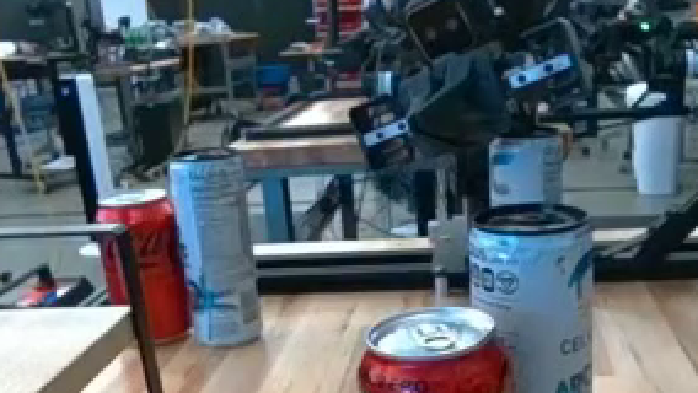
How long does the tall silver printed beverage can at [205, 170] measure from end to end?
1. 15.7 cm
2. 3.4 cm
3. 7.3 cm
4. 33.8 cm
Answer:
1
Tell me how wide the tall silver printed beverage can at [205, 170] is.
1. 11.8 cm
2. 2.5 cm
3. 5.4 cm
Answer:
3
From the camera's point of view, is the red can at [433, 367] or the tall silver printed beverage can at [205, 170] farther away?
1. the red can
2. the tall silver printed beverage can
Answer:
2
